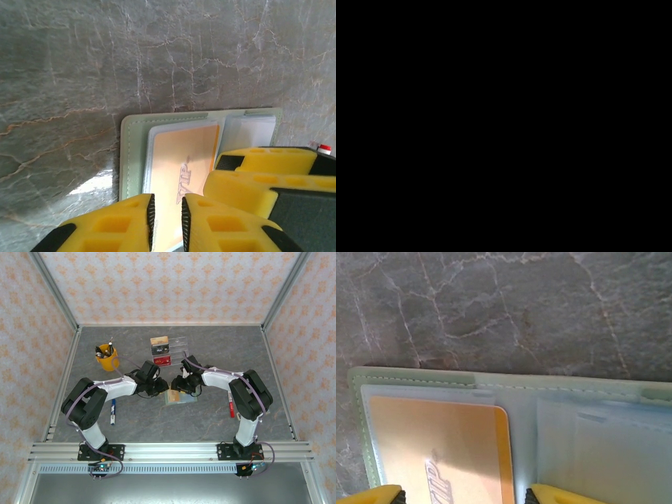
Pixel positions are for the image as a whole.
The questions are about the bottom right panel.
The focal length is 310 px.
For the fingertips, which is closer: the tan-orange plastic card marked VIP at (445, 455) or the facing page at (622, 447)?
the tan-orange plastic card marked VIP

